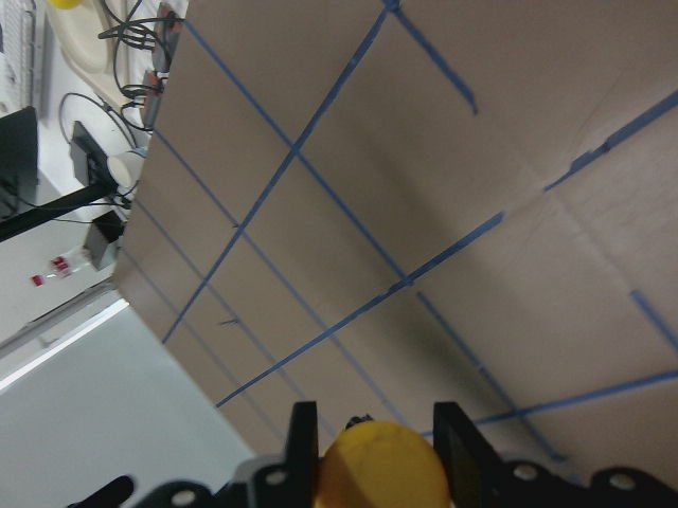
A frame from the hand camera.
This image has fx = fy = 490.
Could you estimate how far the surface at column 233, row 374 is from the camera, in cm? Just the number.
121
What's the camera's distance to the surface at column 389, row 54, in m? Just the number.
0.52
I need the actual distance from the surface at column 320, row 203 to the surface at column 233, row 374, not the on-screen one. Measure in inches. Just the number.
26
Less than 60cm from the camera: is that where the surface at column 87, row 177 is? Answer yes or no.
no
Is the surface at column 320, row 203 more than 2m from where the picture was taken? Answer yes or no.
no
